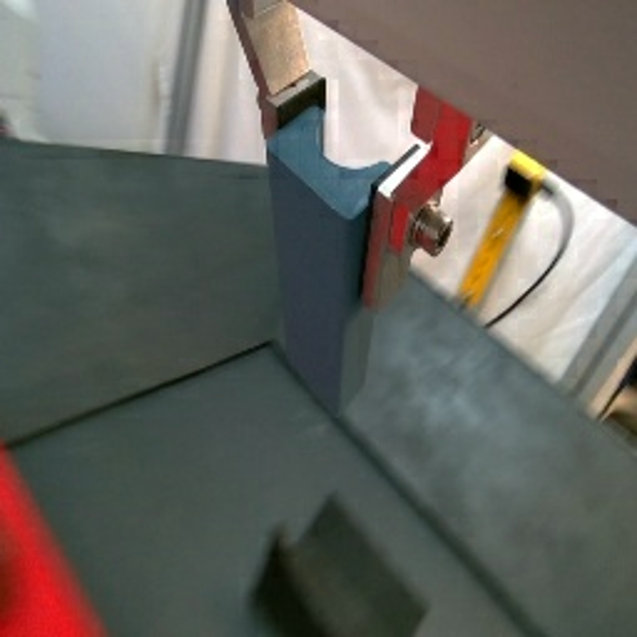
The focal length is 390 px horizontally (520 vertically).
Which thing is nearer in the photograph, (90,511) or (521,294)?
(90,511)

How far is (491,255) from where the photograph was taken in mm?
575

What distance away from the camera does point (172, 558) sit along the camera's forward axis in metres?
0.333

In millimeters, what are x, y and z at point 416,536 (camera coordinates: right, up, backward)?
(124, -189, -453)

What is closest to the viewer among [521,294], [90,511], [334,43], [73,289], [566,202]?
[90,511]

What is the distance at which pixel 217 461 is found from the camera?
419 millimetres

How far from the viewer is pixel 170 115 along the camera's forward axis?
973 mm

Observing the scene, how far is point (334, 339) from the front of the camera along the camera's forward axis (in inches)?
5.99

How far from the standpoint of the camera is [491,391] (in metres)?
0.508

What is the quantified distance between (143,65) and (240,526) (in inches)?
34.66

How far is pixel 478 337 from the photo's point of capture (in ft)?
1.760

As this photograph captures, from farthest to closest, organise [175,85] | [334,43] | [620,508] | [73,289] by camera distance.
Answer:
[175,85] → [334,43] → [620,508] → [73,289]

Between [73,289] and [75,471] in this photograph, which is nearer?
[75,471]

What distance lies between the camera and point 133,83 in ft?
3.028

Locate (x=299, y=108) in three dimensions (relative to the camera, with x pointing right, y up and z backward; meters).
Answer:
(-0.004, 0.055, -0.133)

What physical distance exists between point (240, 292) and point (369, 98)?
1.288 feet

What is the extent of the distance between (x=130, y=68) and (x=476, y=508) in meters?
0.981

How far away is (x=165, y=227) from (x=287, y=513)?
28.9 cm

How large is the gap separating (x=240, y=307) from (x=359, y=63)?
0.438 meters

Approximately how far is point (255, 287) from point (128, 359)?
20.5 centimetres

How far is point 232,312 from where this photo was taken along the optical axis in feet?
1.779

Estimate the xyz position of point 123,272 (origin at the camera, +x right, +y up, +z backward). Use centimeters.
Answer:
(-20.7, 4.0, -42.8)

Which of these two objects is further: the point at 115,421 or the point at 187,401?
the point at 187,401
